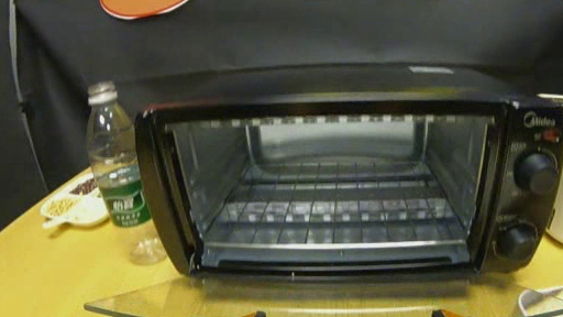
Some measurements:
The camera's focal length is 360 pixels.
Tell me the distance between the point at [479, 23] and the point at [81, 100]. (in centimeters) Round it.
86

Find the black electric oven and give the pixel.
[360, 177]

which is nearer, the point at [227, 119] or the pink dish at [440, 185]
not in the image

